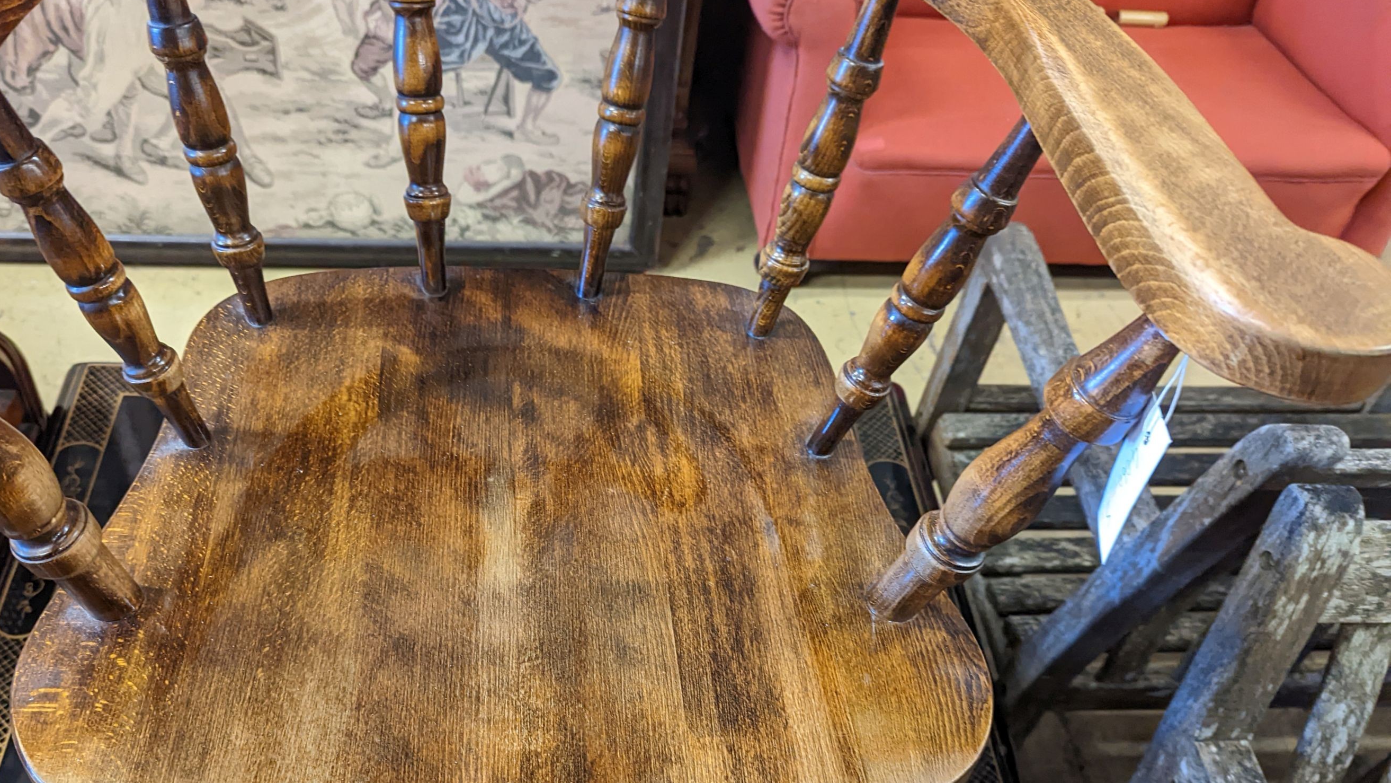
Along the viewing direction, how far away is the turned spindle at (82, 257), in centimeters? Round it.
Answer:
Estimated at 72 centimeters.
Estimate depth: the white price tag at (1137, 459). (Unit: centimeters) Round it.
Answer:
I'd estimate 67 centimeters.
